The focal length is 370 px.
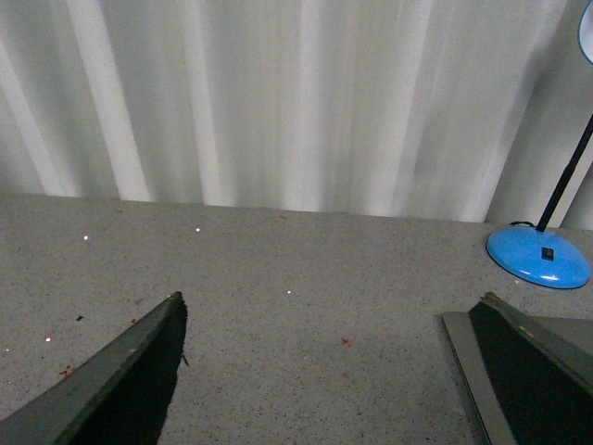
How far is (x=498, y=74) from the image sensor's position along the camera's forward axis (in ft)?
1.694

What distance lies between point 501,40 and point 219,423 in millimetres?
573

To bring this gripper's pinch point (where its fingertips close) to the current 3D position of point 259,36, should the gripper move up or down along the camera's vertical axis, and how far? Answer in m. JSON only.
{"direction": "up", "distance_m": 0.292}

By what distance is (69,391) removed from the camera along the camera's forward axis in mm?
63

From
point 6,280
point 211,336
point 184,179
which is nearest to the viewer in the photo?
point 211,336

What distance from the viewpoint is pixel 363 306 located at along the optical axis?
0.453 m

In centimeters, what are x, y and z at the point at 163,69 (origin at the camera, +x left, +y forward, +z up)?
(20.4, 56.4, 24.2)

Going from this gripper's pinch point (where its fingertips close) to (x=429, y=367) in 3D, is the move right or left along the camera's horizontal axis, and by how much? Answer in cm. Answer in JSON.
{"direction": "right", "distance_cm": 12.8}

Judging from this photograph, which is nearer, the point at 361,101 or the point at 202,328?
the point at 202,328

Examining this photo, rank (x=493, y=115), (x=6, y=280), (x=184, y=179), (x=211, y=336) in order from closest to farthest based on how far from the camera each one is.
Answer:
(x=211, y=336) → (x=6, y=280) → (x=493, y=115) → (x=184, y=179)

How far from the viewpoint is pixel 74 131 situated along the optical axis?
62.8cm

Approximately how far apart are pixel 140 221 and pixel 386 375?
0.449 m

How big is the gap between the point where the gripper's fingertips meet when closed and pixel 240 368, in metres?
0.300

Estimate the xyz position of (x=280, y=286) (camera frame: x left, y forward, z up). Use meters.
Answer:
(0.021, 0.477, -0.076)

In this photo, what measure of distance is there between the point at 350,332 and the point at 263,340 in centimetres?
9.8

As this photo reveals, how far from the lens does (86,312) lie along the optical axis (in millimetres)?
426

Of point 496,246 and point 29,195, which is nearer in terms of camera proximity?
point 496,246

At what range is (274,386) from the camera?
1.159 feet

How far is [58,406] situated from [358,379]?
0.341 m

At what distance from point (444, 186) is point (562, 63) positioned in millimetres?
237

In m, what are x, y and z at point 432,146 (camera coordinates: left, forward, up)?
(-0.223, 0.605, 0.134)

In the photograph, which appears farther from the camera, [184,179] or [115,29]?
[184,179]

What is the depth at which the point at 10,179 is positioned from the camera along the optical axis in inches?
26.64

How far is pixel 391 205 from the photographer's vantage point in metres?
0.627

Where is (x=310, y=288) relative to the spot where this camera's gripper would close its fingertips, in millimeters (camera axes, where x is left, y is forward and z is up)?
(-10, 376, -57)

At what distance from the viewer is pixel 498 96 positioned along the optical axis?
1.735 feet

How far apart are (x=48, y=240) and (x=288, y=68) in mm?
437
